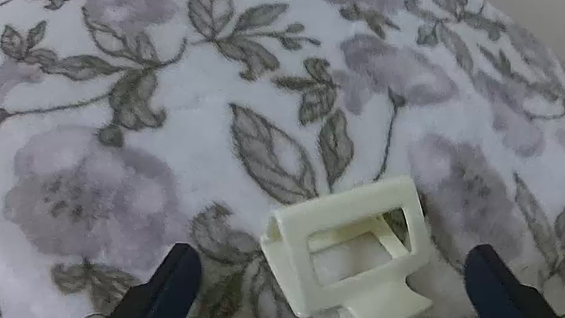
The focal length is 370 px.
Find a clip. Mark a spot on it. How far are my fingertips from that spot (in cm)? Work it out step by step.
Where the fingertips would meet: at (329, 245), depth ≈ 13.1 cm
Clip: at (350, 259), depth ≈ 13.7 cm
Forward = object depth - fingertip depth = 13.7 - 13.1 = 0.6 cm
Right of the fingertips ≈ 0.8 cm
Down from the fingertips ≈ 0.7 cm
Straight-line distance = √(forward² + right² + down²) = √(0.6² + 0.8² + 0.7²) = 1.2 cm
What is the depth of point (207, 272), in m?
0.118
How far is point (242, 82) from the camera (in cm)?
16.3
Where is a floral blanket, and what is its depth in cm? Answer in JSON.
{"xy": [103, 72], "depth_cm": 14.2}
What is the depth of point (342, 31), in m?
0.202
